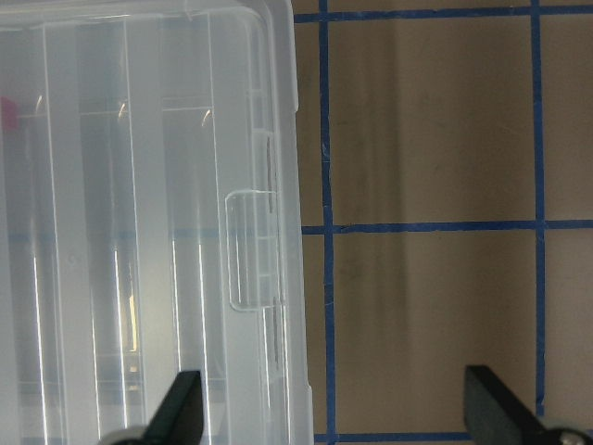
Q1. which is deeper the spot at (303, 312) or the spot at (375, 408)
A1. spot at (375, 408)

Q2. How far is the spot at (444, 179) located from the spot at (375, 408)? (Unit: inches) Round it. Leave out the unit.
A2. 11

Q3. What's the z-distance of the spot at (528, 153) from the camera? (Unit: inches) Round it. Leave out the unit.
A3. 19

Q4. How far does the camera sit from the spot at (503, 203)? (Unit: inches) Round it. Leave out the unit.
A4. 19

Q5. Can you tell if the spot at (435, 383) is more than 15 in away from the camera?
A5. yes

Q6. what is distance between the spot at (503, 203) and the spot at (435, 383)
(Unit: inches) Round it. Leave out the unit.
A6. 8

